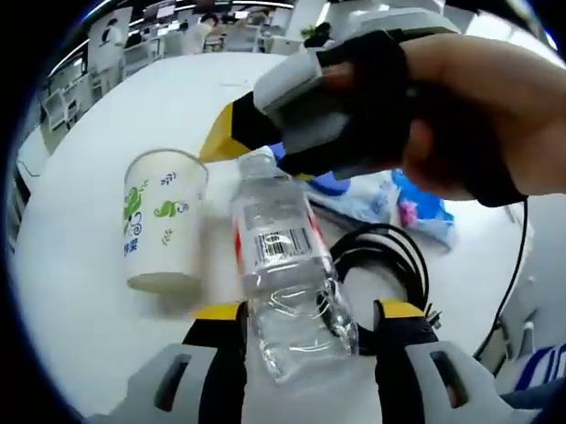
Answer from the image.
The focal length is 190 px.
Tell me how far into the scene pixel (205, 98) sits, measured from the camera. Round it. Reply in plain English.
Maybe 30 centimetres.

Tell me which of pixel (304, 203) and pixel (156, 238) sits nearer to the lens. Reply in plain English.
Pixel (156, 238) is the nearer one.

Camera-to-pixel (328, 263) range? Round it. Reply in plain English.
Somewhere near 10 centimetres.

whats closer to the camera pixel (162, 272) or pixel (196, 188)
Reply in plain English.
Pixel (162, 272) is the nearer one.

